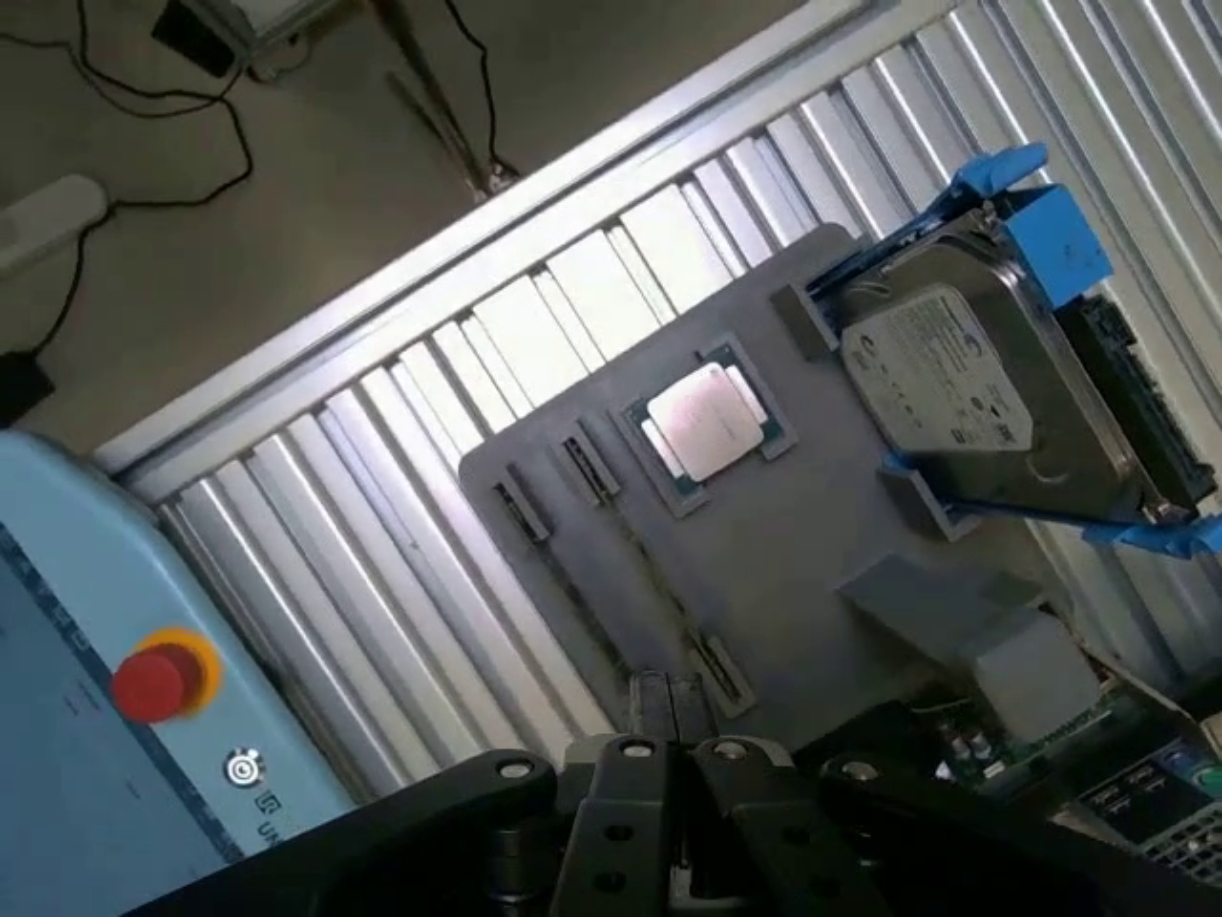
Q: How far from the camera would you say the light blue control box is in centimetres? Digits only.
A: 32.0
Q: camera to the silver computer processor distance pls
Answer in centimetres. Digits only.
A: 24.0
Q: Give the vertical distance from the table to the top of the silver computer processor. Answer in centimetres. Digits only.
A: 15.7
